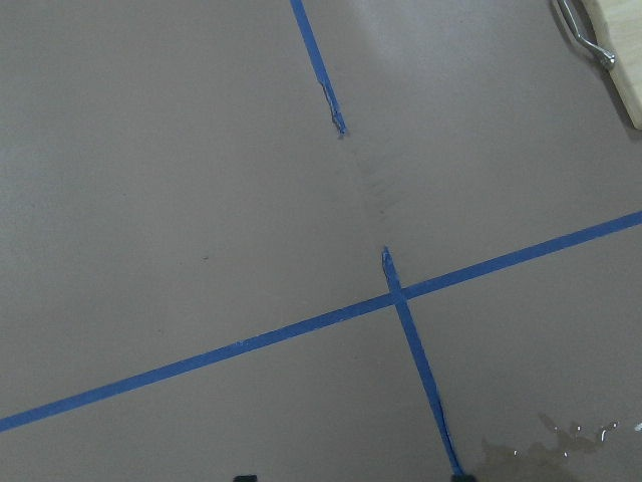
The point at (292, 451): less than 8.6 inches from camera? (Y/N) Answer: N
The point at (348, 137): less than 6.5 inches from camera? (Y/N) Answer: N
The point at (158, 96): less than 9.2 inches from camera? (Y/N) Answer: N
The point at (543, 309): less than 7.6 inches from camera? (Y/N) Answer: N
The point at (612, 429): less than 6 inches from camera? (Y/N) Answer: N
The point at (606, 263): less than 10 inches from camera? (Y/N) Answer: N
